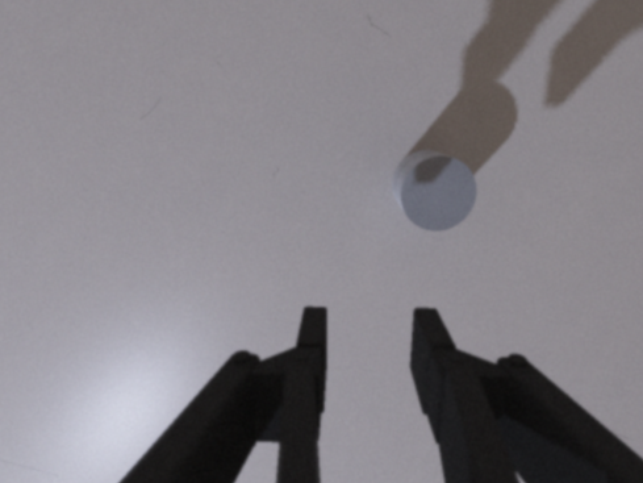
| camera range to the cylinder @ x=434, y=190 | 17.7 cm |
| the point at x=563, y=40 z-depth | 18.5 cm |
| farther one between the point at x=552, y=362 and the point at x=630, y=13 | the point at x=552, y=362 |
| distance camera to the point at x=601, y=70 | 18.8 cm |
